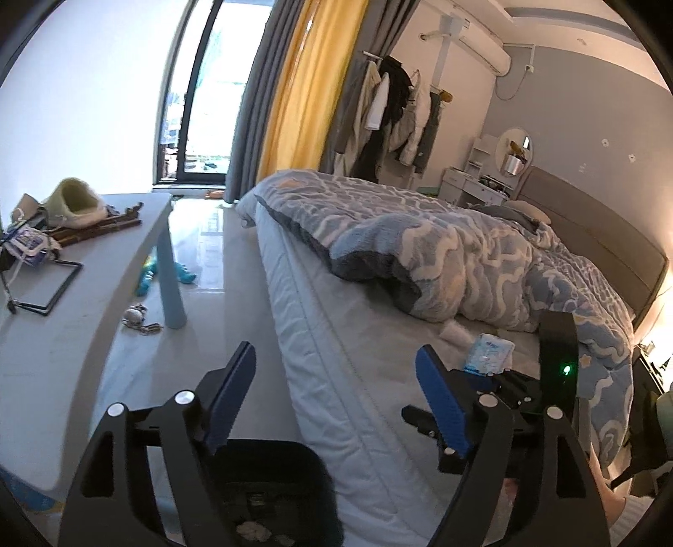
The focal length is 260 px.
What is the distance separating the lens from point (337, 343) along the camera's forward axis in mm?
357

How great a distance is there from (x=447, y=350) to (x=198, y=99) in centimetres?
227.0

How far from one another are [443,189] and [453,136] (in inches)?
22.57

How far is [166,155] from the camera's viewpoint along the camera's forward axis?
1.644 metres

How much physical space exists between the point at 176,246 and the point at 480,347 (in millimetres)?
1360

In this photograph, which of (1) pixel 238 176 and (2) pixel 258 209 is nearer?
(2) pixel 258 209

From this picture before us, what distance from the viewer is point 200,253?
1.169 meters

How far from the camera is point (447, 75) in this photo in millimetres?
1687

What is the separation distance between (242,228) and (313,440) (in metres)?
1.381

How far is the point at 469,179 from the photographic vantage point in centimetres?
207.1

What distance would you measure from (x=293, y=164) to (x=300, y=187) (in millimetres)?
1085

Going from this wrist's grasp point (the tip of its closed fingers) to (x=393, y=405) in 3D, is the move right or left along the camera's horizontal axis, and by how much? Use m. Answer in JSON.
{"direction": "right", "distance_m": 0.068}

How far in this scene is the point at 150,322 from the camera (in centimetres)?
74.1

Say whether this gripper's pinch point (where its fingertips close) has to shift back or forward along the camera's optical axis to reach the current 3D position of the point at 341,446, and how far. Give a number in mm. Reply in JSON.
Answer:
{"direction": "forward", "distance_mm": 156}

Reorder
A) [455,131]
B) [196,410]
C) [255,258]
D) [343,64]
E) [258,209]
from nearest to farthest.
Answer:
1. [196,410]
2. [258,209]
3. [255,258]
4. [343,64]
5. [455,131]

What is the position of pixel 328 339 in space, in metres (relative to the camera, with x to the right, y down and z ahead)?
(-0.008, 0.090, 0.378)

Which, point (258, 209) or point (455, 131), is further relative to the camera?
point (455, 131)

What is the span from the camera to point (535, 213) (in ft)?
4.593

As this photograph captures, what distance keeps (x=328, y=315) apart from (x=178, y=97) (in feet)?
7.079

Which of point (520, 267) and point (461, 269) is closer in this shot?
point (461, 269)

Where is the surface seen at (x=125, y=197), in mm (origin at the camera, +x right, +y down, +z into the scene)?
(-561, -220, 502)

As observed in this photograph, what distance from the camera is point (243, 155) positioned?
1584 millimetres

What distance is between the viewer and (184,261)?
108.5cm

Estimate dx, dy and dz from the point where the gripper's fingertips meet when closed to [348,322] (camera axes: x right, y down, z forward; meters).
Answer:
(0.021, 0.029, 0.250)

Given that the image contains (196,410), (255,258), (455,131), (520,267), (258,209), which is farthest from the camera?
(455,131)

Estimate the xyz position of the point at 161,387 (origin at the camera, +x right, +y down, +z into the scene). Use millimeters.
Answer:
(-498, 312, 575)

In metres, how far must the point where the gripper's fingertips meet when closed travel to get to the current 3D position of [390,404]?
0.191
